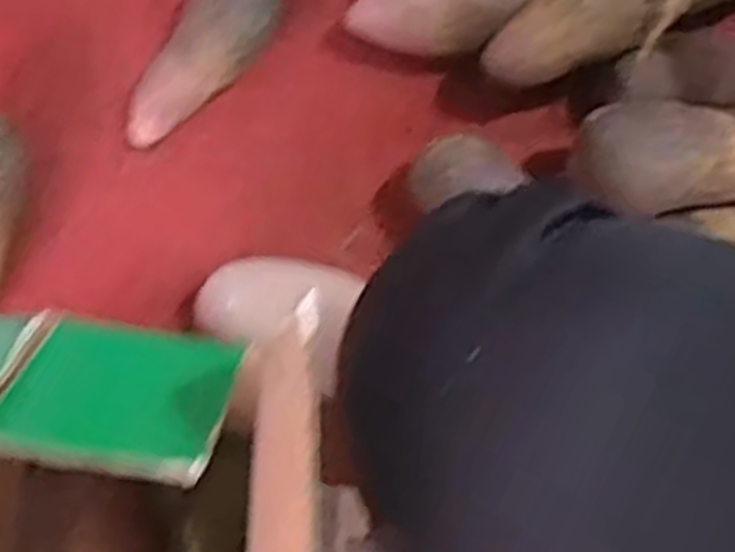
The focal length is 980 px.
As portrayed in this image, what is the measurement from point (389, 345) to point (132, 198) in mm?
472

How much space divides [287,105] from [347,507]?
511 mm

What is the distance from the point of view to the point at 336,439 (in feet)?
0.938

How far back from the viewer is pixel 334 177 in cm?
76.0

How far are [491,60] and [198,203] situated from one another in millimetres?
240

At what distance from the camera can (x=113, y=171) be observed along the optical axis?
0.715 meters

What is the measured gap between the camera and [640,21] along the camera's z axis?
66.2 centimetres

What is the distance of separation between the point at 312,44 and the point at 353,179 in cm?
10.8

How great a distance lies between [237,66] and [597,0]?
0.848 ft

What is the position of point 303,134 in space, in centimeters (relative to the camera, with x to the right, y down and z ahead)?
(-5.0, -10.9, 75.5)

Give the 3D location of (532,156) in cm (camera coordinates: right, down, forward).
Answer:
(12.4, -9.1, 74.4)

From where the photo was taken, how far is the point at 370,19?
2.365 ft

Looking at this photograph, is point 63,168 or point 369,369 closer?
point 369,369

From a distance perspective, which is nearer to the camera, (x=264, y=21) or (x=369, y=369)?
(x=369, y=369)

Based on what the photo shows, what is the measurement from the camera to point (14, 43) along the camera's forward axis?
0.760 m

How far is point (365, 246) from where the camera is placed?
2.292 feet

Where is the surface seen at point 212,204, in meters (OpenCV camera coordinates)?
(-0.118, -0.054, 0.740)

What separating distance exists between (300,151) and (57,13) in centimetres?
22.7

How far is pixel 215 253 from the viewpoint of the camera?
73.5 cm

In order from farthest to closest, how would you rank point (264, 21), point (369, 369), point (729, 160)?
point (264, 21)
point (729, 160)
point (369, 369)

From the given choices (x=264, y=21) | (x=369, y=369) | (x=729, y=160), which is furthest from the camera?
(x=264, y=21)

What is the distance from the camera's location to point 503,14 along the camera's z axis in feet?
2.316
